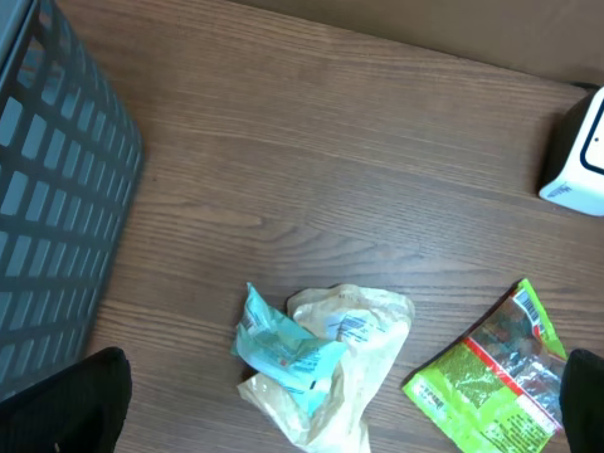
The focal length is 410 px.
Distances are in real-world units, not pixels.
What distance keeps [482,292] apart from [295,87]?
12.80 inches

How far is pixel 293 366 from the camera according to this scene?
37.2 centimetres

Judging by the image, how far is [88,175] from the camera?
352 millimetres

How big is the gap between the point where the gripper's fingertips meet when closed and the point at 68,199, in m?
0.30

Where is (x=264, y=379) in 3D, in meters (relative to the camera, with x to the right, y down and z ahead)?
(-0.034, 0.143, 0.385)

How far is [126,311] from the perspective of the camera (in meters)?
0.46

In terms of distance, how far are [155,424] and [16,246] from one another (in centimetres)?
25.1

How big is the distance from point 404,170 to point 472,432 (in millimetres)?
293

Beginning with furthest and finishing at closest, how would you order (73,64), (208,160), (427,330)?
(208,160) → (427,330) → (73,64)

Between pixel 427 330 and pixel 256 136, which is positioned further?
pixel 256 136

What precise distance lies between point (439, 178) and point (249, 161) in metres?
0.22

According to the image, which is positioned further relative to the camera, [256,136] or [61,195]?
[256,136]

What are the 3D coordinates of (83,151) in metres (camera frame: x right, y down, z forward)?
(-0.170, -0.059, 0.336)

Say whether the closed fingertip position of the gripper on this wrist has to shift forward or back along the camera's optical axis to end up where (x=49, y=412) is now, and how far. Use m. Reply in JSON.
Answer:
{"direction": "back", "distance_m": 0.021}

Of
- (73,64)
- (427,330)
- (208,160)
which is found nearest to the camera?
(73,64)

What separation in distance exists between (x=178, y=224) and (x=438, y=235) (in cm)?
29.5

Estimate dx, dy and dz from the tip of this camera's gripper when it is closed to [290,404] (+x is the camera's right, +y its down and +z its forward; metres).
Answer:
(-0.019, 0.133, 0.290)

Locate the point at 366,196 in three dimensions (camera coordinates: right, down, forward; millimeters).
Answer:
(76, -34, 468)

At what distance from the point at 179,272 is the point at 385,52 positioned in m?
0.36

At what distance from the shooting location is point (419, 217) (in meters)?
0.46

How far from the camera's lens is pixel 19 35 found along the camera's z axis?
0.770 feet

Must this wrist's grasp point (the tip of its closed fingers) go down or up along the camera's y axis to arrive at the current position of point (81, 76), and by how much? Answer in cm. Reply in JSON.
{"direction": "up", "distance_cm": 14.2}

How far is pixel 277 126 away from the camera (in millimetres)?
484

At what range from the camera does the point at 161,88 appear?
1.621 ft

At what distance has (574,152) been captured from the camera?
0.40 meters

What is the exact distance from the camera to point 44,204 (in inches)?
11.85

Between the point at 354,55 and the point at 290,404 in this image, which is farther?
the point at 354,55
